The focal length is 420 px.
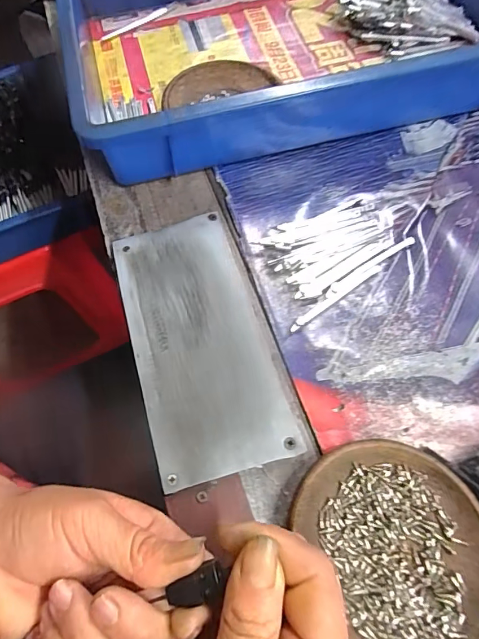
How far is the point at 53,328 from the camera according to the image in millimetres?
1014

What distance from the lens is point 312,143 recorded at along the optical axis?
0.39 metres

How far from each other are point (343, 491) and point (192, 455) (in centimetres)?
9.7

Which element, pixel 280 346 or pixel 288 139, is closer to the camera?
pixel 280 346

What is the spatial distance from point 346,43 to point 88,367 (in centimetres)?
63.6

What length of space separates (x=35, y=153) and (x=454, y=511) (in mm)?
610

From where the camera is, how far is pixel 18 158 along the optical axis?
552 millimetres

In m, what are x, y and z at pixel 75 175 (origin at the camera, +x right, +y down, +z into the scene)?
(-0.228, -0.202, 0.552)

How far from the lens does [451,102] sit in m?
0.39

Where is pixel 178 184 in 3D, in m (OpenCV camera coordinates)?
(-0.059, -0.127, 0.376)

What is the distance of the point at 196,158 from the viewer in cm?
36.1

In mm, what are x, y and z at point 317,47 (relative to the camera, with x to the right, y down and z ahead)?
(81, -297, 443)

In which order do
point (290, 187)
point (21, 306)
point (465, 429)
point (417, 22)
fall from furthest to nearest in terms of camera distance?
point (21, 306) → point (417, 22) → point (290, 187) → point (465, 429)

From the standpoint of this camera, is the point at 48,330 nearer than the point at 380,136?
No

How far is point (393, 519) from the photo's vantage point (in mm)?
270

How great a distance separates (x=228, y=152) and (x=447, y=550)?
1.095ft

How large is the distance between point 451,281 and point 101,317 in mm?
532

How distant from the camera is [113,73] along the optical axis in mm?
422

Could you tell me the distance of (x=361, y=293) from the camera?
336mm

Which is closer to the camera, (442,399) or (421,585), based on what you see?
(421,585)

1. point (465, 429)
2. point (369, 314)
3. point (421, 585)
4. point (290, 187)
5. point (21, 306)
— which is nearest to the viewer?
point (421, 585)

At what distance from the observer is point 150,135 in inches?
12.09

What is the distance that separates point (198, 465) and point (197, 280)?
13.7 centimetres
